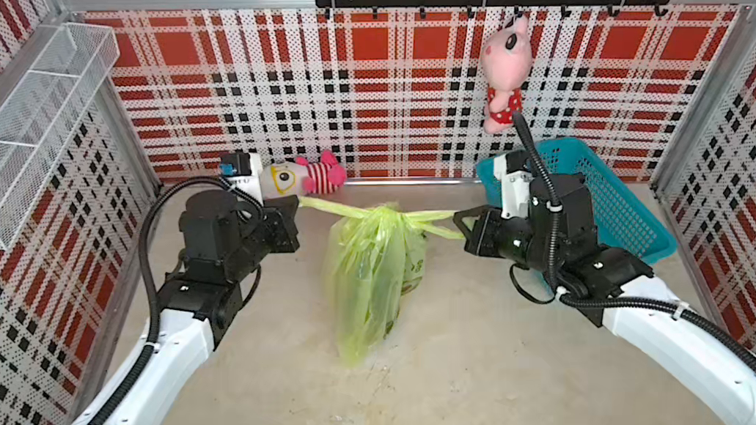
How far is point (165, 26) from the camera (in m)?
0.979
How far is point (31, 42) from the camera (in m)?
0.852
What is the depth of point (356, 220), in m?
0.817
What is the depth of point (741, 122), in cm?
100.4
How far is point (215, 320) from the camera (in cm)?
59.2
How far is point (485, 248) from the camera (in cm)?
71.5
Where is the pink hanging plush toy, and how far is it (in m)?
(506, 53), 0.929 m
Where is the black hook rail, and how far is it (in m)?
(614, 1), 0.905 m
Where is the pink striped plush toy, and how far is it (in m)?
(323, 179), 1.166 m
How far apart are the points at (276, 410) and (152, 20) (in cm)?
72.5
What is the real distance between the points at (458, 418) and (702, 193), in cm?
71.2
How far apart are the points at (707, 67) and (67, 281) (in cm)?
126.6
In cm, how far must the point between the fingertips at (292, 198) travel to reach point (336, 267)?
12.9
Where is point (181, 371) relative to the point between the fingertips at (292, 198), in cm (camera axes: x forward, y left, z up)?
-27.3, 6.4, -19.3
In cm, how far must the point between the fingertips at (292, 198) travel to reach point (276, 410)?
36.4
